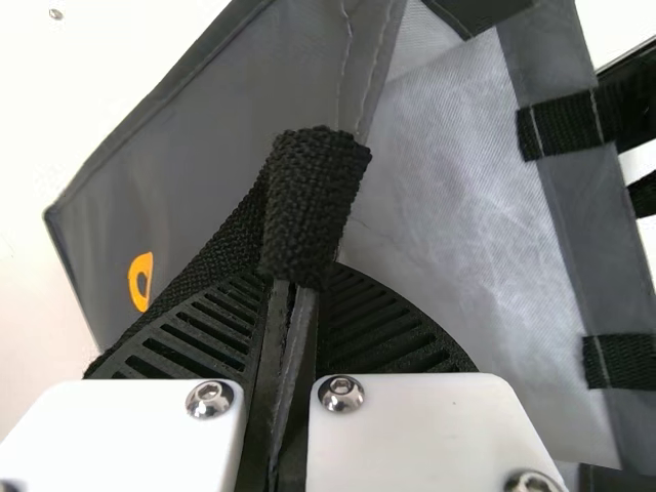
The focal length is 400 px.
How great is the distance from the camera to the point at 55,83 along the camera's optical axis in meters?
0.47

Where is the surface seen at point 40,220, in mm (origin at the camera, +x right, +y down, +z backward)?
(-303, -26, -418)

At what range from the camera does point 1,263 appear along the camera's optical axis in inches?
15.40

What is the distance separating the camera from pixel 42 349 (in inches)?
15.30

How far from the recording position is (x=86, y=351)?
40.7cm

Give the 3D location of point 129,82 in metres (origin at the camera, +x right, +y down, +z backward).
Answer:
(-0.242, -0.198, -0.485)

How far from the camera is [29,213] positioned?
1.362ft

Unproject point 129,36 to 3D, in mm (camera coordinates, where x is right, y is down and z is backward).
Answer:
(-226, -238, -453)

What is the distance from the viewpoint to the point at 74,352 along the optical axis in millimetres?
401

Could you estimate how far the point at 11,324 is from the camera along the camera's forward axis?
0.38 meters

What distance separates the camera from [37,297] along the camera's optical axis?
15.67 inches

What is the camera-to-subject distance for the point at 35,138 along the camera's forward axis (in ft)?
1.44
